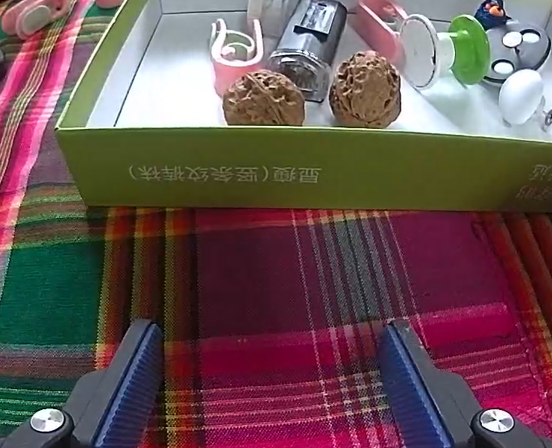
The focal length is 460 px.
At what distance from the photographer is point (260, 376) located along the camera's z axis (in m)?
0.12

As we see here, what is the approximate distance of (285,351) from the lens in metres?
0.12

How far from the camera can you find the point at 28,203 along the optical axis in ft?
0.51

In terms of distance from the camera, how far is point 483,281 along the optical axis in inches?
5.45

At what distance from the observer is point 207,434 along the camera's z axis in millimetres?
110

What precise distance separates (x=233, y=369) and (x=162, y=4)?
20.5 cm

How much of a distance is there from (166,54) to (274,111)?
0.09 meters

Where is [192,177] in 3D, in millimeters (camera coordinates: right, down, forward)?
(-26, -14, 141)

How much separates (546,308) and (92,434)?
0.447 ft

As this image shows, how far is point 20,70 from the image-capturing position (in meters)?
0.21

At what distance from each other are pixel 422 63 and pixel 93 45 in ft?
0.55

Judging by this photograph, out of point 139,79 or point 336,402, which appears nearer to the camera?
point 336,402

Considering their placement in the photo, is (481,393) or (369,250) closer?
(481,393)

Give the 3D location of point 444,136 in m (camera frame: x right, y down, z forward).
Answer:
(0.049, -0.025, 0.126)

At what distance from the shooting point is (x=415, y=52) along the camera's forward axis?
18.6cm

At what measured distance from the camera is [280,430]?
0.11 m

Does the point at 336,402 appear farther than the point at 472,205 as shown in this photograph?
No

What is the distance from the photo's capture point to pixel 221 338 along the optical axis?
12.7cm

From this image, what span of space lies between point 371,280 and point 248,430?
5.8 cm

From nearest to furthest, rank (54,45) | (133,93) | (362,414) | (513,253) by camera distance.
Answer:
(362,414) < (513,253) < (133,93) < (54,45)

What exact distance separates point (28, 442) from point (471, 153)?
0.445 ft

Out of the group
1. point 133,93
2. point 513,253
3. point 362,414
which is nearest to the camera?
point 362,414

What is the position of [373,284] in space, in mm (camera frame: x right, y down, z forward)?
(30, 19, 138)
